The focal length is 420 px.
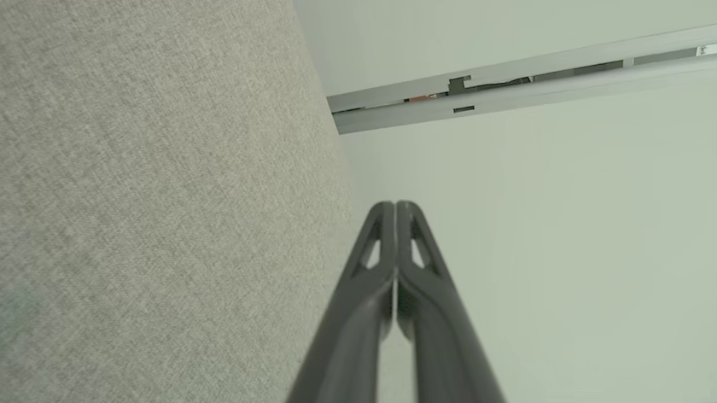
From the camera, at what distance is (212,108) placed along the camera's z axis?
0.228m

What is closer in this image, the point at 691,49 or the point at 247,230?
the point at 247,230

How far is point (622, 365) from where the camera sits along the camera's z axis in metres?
1.020

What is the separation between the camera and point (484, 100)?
679 millimetres

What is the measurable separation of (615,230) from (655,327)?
337mm

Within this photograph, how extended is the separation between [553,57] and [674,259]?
0.520 m

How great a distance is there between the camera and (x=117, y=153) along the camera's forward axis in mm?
171

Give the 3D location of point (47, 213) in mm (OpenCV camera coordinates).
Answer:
(-104, 4, 144)

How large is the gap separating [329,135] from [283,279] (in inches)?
6.67

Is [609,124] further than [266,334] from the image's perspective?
Yes

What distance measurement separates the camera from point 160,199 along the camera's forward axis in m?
0.188

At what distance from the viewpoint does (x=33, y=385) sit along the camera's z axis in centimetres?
13.6

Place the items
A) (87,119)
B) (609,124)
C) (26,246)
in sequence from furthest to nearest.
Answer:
(609,124)
(87,119)
(26,246)

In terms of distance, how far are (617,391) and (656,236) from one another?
558 mm

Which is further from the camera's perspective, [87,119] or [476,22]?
[476,22]

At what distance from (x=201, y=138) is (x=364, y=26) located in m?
0.489

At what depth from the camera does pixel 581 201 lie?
75.8 cm

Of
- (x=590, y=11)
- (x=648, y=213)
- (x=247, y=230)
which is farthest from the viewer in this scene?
(x=648, y=213)

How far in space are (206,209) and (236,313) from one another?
5.9cm

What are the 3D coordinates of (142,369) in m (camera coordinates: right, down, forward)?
(-0.086, 0.067, 0.173)

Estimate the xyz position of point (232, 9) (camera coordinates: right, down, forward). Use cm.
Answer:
(-7.7, -11.9, 25.9)

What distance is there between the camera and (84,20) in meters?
0.162

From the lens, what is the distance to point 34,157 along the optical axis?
0.142 meters
